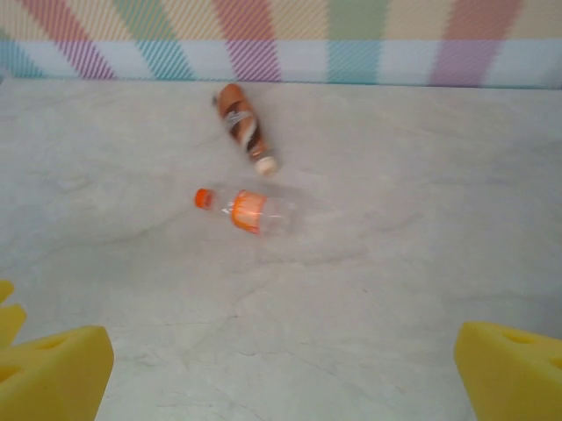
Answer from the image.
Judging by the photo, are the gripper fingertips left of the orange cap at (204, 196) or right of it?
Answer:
right
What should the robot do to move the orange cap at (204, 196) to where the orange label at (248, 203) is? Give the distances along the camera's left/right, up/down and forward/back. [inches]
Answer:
right by 2.7, then down by 0.4, then back by 1.4
